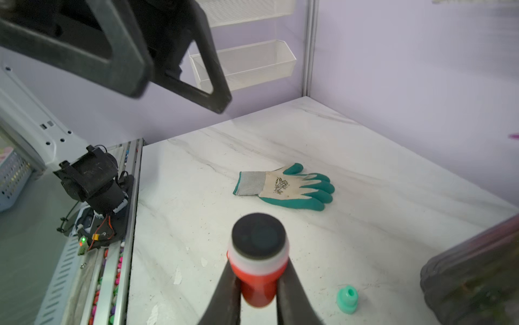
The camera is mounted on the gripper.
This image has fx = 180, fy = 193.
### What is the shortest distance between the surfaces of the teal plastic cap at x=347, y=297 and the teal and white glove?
about 141 mm

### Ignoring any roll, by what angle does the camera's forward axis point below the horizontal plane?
about 40 deg

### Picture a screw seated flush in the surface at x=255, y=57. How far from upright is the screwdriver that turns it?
about 81 deg

